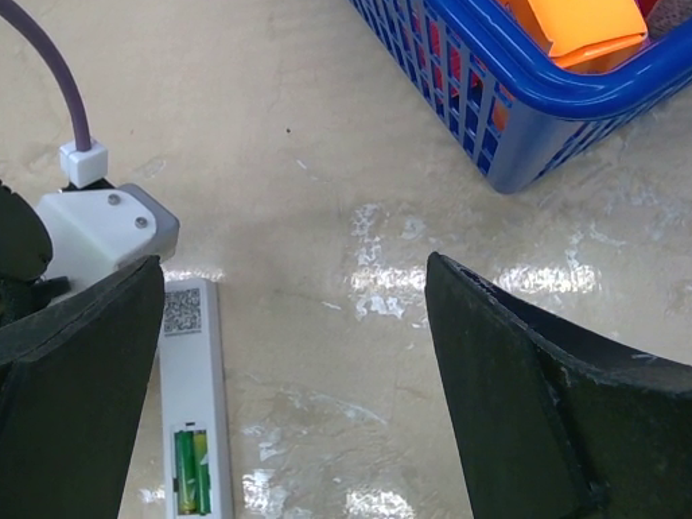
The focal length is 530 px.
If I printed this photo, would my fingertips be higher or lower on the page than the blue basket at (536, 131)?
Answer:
lower
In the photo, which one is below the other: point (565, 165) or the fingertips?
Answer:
the fingertips
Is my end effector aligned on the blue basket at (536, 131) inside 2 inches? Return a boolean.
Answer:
false
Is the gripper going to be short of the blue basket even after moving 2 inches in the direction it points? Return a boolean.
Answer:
true
